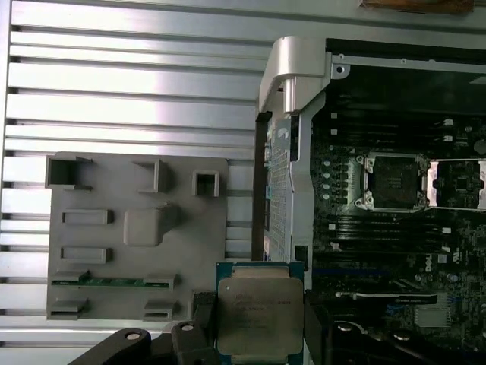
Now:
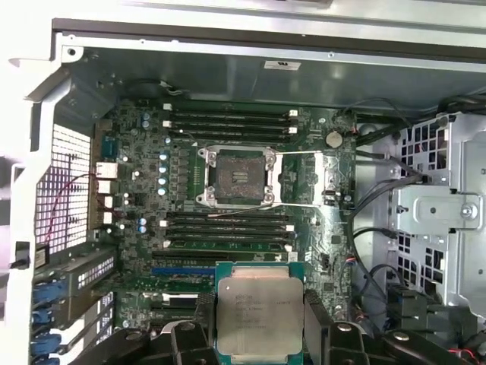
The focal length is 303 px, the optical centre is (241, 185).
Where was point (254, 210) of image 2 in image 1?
[406, 213]
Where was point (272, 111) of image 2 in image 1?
[423, 120]
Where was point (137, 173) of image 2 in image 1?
hidden
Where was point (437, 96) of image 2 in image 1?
out of view
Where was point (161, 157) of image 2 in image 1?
[325, 163]
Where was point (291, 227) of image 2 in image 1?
[449, 230]
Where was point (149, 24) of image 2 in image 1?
[409, 45]
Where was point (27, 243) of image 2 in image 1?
[305, 247]
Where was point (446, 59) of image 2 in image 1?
out of view
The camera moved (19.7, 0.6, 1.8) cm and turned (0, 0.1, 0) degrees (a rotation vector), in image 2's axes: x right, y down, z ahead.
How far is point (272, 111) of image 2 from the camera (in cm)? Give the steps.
In image 1: (423, 120)
Lens distortion: small
With the camera's turn undone = (423, 120) rotated by (0, -0.1, 0) degrees = (422, 120)
Shift in x = 422 − 272 = 150 px
Pixels from centre = 422 − 241 = 181 px
Depth = (focal length × move right − pixels from centre × move ahead) / shift = (303 × 19.7 − 181 × 1.8) / 150 = (5969.1 − 325.8) / 150 = 5643.3 / 150 = 37.6 cm
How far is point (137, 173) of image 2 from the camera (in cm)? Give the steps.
In image 1: hidden, so can't triangulate
Depth by eye ≈ 34.9 cm
